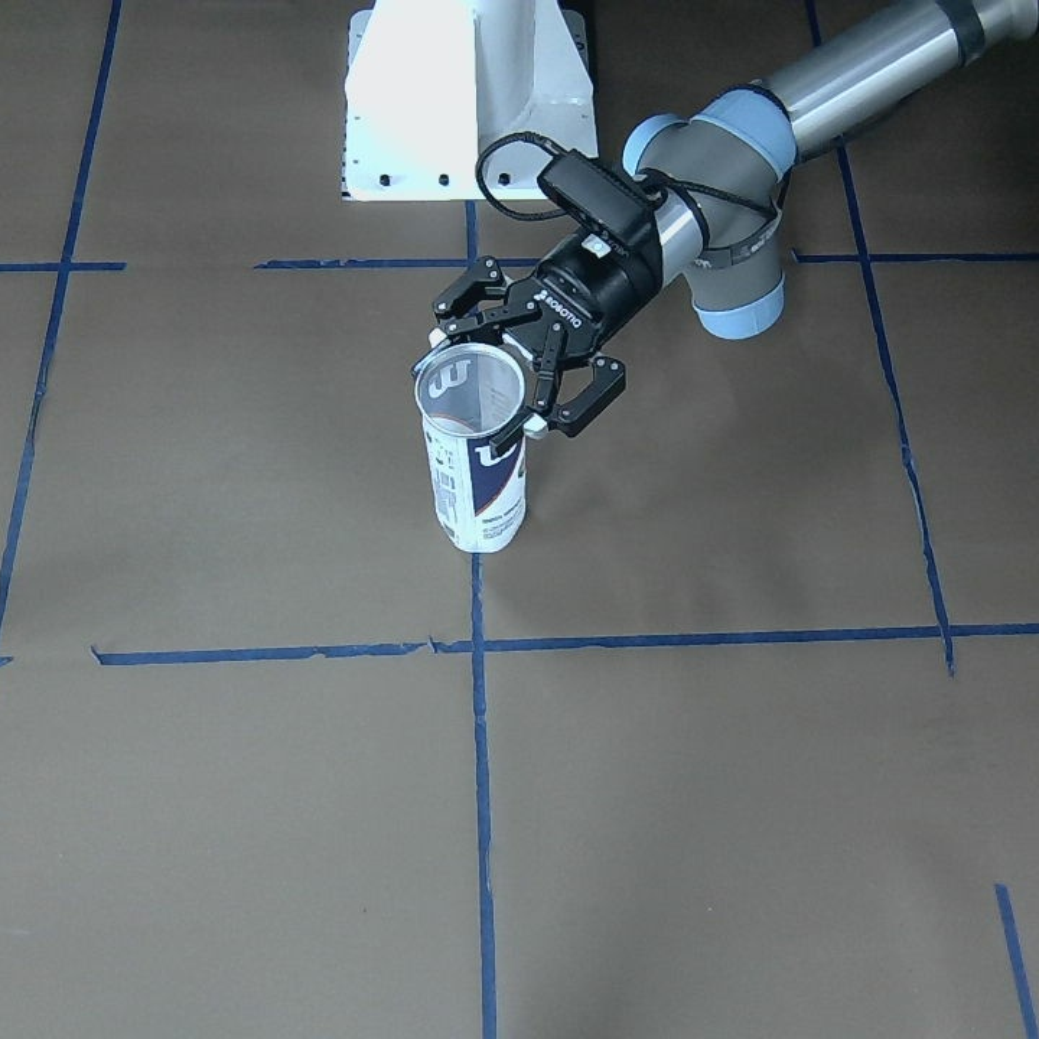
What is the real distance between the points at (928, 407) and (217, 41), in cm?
85.6
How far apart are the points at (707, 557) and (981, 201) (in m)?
0.528
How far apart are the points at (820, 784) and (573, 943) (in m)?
0.232
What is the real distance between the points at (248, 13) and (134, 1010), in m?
1.011
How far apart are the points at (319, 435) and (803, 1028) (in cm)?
62.8
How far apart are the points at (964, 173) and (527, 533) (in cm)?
63.3
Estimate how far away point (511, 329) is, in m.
0.707
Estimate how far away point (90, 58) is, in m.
1.077
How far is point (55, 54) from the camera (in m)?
1.080
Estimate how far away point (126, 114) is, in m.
1.056
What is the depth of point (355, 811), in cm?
77.6
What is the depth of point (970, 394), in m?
0.961
